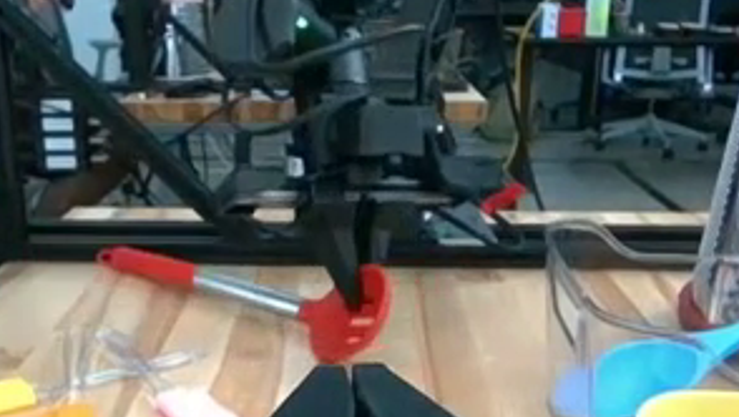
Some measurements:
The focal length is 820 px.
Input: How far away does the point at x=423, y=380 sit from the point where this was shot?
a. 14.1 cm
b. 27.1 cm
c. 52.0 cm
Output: c. 52.0 cm
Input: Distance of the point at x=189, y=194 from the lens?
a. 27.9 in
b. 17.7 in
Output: a. 27.9 in
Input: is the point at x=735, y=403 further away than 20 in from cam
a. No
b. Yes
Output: a. No
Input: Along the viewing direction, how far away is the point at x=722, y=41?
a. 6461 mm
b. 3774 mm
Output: b. 3774 mm
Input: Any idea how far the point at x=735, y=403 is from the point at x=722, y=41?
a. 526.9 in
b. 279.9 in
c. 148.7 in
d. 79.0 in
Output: c. 148.7 in
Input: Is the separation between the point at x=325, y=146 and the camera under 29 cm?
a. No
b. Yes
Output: a. No
